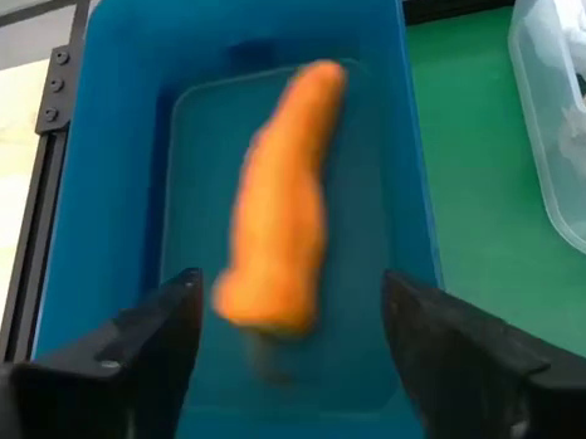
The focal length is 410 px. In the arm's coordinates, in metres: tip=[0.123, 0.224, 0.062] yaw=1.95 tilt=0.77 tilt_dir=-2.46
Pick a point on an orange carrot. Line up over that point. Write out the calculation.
Orange carrot: pixel (279, 213)
Going straight down, the gripper lands at: (307, 314)
Gap right in the picture: about -0.006 m
Gap up in the picture: about 0.037 m
Picture right, in the arm's axes = (cos(yaw), sin(yaw)) = (cos(1.95), sin(1.95)) = (-0.370, 0.929)
Picture up, in the arm's axes = (-sin(yaw), cos(yaw)) = (-0.929, -0.370)
Move = gap right * picture right + gap up * picture up = -0.006 * (-0.370, 0.929) + 0.037 * (-0.929, -0.370) = (-0.032, -0.019) m
Target = tip + move = (0.123, 0.224) + (-0.032, -0.019) = (0.091, 0.205) m
Distance to move = sqrt((-0.032)^2 + (-0.019)^2) = 0.037 m
Already lined up (within 0.02 m)? 0.037 >= 0.02, so no
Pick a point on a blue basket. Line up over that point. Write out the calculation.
Blue basket: pixel (126, 73)
Going straight down, the gripper lands at: (307, 314)
Gap right in the picture: about -0.076 m
Gap up in the picture: about 0.114 m
Picture right, in the arm's axes = (cos(yaw), sin(yaw)) = (cos(1.95), sin(1.95)) = (-0.370, 0.929)
Picture up, in the arm's axes = (-sin(yaw), cos(yaw)) = (-0.929, -0.370)
Move = gap right * picture right + gap up * picture up = -0.076 * (-0.370, 0.929) + 0.114 * (-0.929, -0.370) = (-0.078, -0.113) m
Target = tip + move = (0.123, 0.224) + (-0.078, -0.113) = (0.045, 0.111) m
Distance to move = sqrt((-0.078)^2 + (-0.113)^2) = 0.137 m
Already lined up (within 0.02 m)? 0.137 >= 0.02, so no
